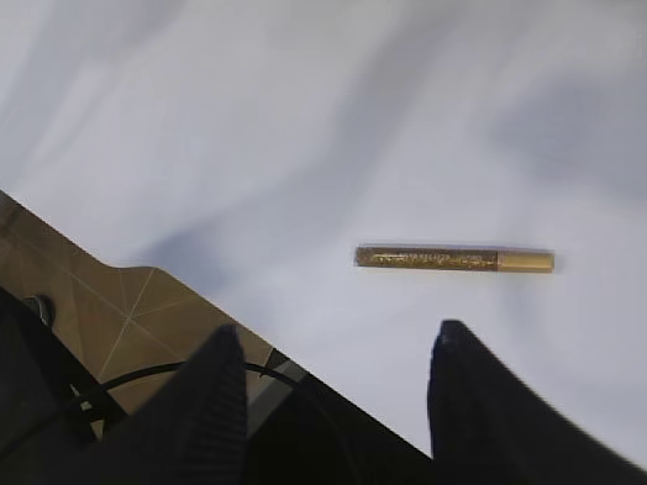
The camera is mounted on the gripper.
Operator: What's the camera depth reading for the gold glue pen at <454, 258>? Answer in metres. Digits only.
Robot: 0.394
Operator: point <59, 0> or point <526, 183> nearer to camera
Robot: point <526, 183>
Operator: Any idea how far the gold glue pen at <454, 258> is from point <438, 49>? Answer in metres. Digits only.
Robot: 0.148
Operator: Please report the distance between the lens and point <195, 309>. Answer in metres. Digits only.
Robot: 1.421
